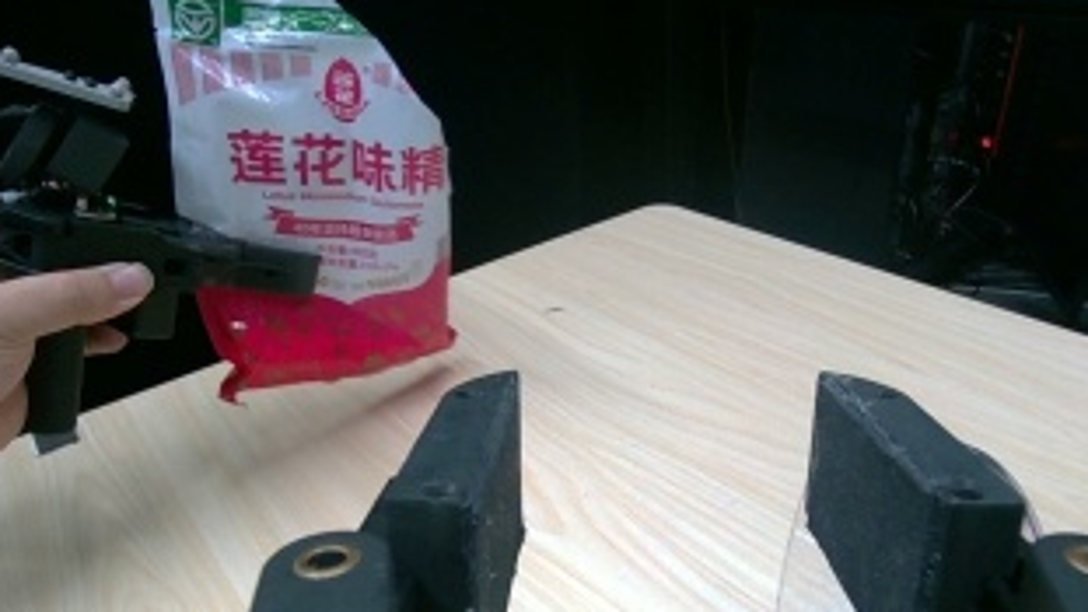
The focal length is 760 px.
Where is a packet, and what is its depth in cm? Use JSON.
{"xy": [309, 145], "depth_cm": 34.6}
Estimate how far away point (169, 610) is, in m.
0.336
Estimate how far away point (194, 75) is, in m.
0.316
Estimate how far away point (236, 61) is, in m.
0.320
